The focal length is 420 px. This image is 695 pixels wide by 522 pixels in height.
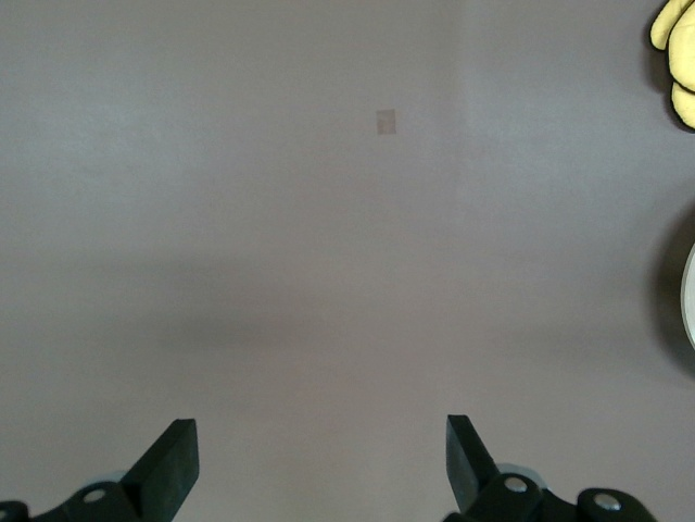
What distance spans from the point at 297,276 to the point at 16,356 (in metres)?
0.419

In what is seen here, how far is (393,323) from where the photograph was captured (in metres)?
0.574

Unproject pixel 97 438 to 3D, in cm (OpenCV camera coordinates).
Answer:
(-37.2, 25.4, 61.1)

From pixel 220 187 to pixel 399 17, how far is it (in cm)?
30.7

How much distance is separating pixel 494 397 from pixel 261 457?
1.136 feet

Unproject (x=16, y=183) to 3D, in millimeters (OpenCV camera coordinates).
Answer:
(-444, -110, 554)

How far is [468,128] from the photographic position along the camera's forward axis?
53.1 cm

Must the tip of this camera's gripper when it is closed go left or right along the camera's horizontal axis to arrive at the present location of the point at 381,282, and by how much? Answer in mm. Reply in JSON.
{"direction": "right", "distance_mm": 52}

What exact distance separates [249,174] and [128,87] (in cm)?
18.7

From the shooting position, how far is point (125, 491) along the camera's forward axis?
0.359 feet

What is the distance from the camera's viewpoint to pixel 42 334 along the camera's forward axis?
0.587 meters

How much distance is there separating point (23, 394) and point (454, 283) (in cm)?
63.3

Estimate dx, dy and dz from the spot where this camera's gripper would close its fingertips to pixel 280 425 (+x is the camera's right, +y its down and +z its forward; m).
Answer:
(-0.090, 0.167, 0.438)

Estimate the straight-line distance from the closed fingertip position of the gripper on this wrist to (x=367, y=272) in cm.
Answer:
40.4

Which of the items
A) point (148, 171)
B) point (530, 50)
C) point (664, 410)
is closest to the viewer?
point (530, 50)

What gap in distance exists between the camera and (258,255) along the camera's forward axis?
56.3 cm

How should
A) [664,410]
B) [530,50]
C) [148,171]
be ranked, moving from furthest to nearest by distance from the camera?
[664,410], [148,171], [530,50]

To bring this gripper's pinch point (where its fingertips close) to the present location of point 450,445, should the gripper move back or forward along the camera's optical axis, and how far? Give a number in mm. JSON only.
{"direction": "back", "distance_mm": 19}

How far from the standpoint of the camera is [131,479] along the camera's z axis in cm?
11.5

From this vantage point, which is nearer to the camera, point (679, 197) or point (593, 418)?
point (679, 197)

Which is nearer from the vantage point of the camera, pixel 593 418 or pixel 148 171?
pixel 148 171

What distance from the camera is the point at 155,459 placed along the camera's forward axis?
121 millimetres

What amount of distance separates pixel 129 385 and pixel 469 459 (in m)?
0.604

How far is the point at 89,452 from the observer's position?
0.615 m

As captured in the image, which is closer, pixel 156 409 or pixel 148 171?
pixel 148 171

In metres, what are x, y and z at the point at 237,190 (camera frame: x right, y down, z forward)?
(-0.149, -0.098, 0.550)

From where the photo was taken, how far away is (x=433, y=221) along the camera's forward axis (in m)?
0.550
